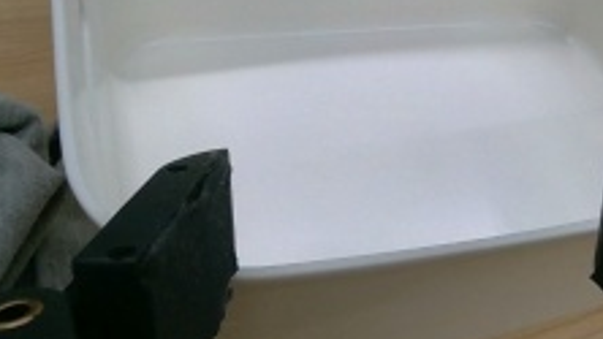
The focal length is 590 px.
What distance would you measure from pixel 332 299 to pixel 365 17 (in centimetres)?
21.4

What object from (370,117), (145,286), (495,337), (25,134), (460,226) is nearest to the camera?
(145,286)

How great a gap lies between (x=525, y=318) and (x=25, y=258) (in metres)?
0.149

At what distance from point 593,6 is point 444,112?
4.73 inches

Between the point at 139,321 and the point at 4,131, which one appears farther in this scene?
the point at 4,131

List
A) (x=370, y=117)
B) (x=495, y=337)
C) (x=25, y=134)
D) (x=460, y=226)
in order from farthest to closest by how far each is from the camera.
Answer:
(x=370, y=117) → (x=460, y=226) → (x=495, y=337) → (x=25, y=134)

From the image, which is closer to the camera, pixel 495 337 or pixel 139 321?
pixel 139 321

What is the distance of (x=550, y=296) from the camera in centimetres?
17.3

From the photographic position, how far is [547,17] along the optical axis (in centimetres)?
33.8

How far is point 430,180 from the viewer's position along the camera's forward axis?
10.00 inches

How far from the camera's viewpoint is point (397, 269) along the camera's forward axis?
12.1 cm

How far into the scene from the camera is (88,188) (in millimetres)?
101

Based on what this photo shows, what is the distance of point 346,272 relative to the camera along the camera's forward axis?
0.384 feet

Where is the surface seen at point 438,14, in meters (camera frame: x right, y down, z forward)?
(0.077, -0.087, 0.322)

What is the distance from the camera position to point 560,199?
25.5 centimetres

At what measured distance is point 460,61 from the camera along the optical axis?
0.310 m

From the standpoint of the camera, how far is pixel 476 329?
7.26 inches

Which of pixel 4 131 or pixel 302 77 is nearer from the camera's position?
pixel 4 131

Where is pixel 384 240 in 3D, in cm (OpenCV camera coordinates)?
(3.3, 2.8, 23.1)

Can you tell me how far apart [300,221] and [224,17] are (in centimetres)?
11.5

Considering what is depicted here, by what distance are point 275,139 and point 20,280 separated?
0.125 m

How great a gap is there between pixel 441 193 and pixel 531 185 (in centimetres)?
4.5

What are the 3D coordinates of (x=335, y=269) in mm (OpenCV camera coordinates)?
(7, 20, 116)
